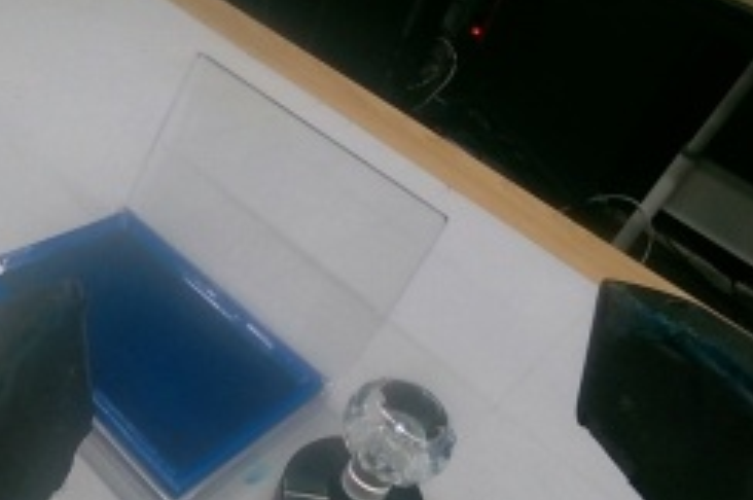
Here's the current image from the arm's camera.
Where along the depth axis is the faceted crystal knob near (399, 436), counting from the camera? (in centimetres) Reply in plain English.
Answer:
It's roughly 19.5 centimeters from the lens.
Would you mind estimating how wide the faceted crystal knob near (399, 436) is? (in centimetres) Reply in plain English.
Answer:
It's about 3.2 centimeters across.
